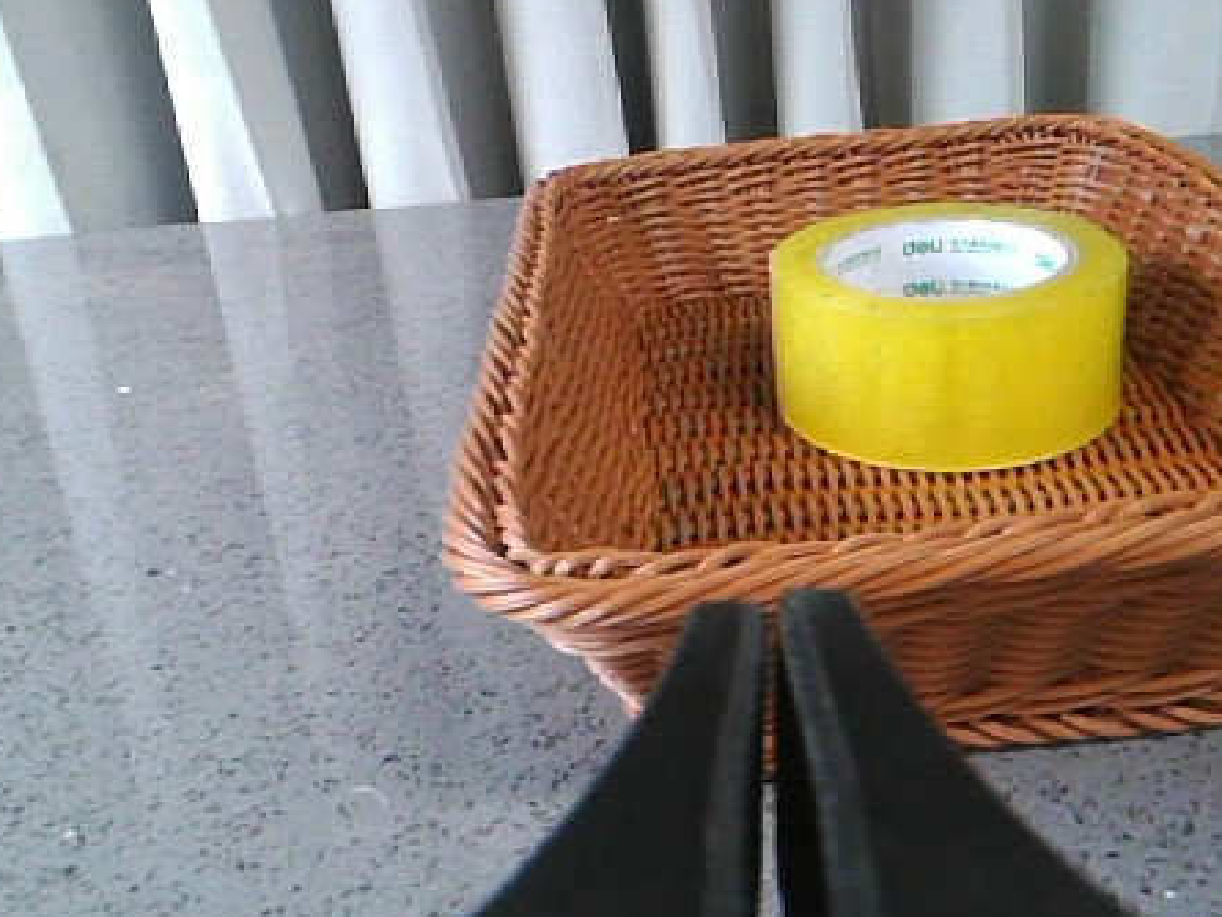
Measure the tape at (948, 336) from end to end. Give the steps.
Physical size ≈ 10.4 cm
Endpoints: (773, 337), (1121, 337)
Apparent size = 1121 - 773 = 348 px
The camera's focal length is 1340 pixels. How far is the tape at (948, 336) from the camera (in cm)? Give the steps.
Depth = focal length * physical size / apparent size = 1340 * 10.4 / 348 = 40.0 cm
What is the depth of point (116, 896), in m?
0.268
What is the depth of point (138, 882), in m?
0.272
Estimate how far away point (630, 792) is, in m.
0.081
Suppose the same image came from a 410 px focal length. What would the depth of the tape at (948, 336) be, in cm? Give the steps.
Depth = focal length * physical size / apparent size = 410 * 10.4 / 348 = 12.3 cm
